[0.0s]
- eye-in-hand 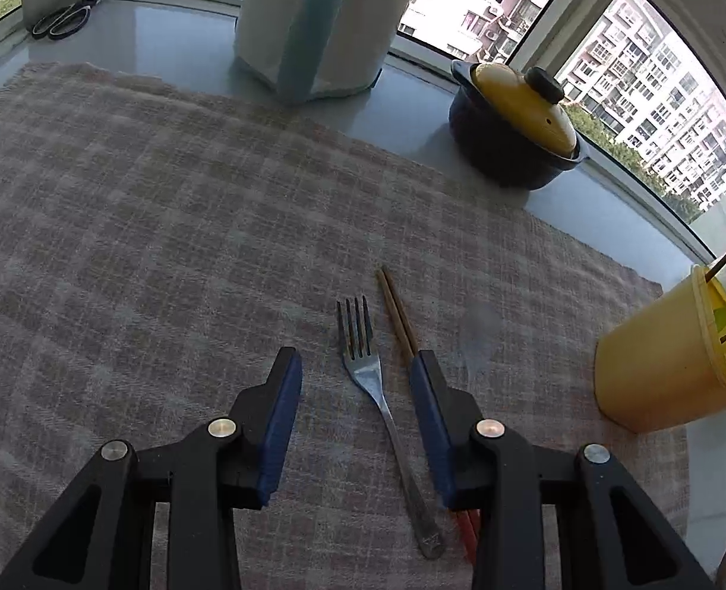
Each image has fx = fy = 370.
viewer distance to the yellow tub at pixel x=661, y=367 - 223 millimeters
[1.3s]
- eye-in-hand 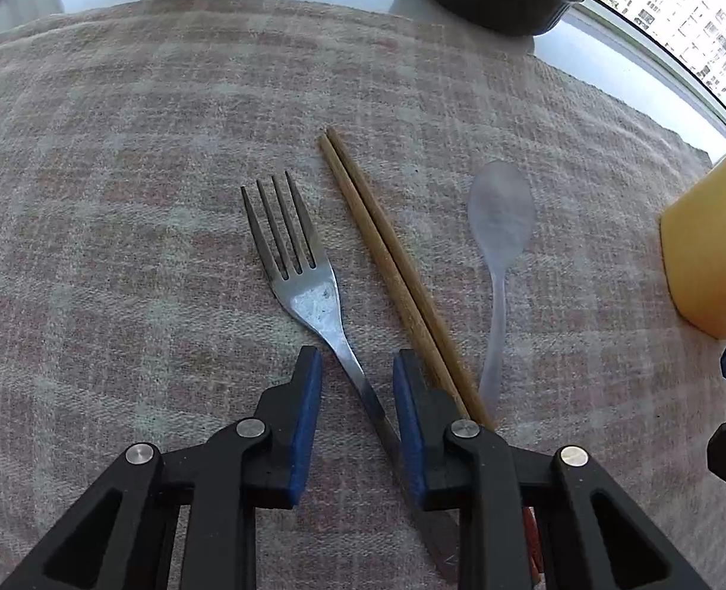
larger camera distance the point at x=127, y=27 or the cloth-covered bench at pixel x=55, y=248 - the point at x=127, y=27
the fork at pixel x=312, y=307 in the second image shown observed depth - 133 millimeters
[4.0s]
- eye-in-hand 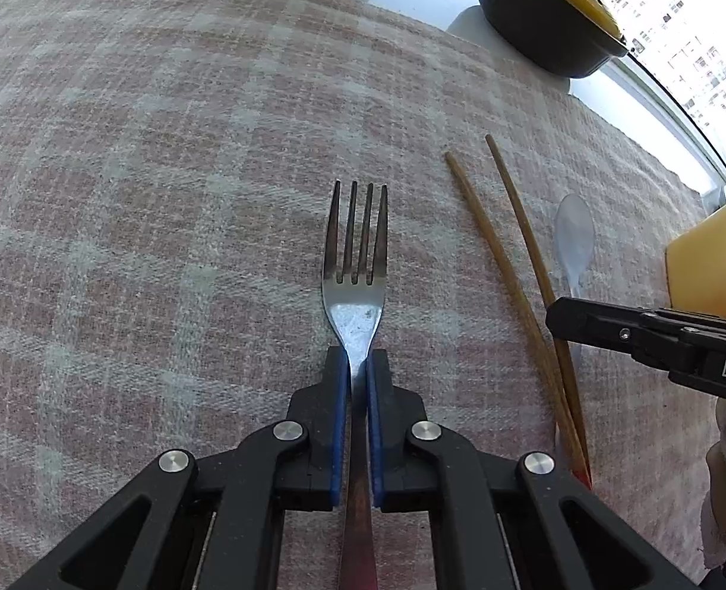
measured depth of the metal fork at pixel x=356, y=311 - 136 millimeters
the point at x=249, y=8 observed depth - 166 millimeters
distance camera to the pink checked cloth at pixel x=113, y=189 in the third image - 116 millimeters
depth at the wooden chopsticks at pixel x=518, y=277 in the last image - 171 millimeters
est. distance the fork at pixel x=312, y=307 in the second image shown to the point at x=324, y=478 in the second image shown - 62 millimeters
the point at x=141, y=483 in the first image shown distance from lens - 64 millimeters
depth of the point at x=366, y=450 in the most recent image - 122 millimeters
